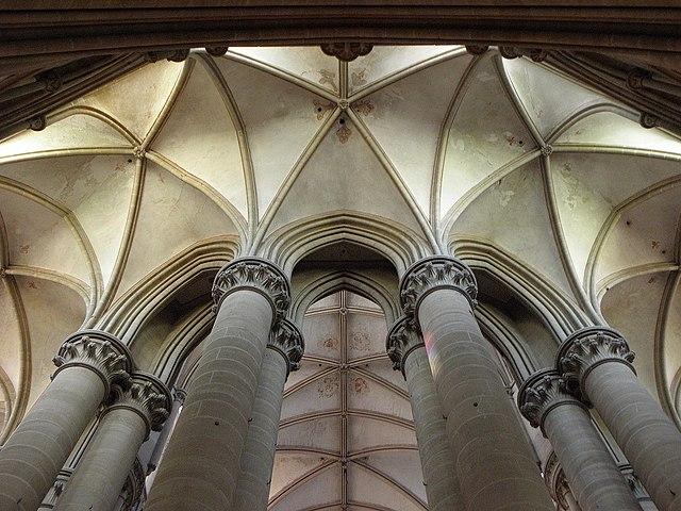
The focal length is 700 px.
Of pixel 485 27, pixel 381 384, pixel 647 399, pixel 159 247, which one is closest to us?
pixel 485 27

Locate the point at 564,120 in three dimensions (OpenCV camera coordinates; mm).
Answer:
(3884, -2334, 12102)

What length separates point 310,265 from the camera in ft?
39.4

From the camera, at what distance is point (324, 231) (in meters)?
11.9

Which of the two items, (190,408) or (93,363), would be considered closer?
(190,408)

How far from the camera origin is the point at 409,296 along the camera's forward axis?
9.70 m

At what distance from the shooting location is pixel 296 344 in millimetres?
9734

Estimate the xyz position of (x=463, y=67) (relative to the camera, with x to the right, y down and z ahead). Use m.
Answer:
(2.11, -3.23, 12.00)

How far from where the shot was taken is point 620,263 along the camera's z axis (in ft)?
40.5

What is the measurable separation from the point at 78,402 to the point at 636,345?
9.58 metres

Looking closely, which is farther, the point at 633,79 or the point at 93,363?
the point at 93,363

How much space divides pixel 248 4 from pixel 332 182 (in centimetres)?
689

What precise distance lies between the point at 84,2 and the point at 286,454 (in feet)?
44.3

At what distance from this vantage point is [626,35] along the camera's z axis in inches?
210

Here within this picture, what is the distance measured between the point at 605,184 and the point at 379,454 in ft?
27.8

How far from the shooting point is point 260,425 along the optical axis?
8.38m

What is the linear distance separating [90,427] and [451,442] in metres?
6.14

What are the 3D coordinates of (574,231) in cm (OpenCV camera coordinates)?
(410, -42, 1224)

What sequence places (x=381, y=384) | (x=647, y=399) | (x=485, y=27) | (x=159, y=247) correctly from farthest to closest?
(x=381, y=384) → (x=159, y=247) → (x=647, y=399) → (x=485, y=27)

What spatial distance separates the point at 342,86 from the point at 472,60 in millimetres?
2309

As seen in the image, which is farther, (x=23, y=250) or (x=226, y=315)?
(x=23, y=250)

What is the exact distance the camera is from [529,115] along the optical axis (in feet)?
40.1

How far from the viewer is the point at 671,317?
1287 centimetres
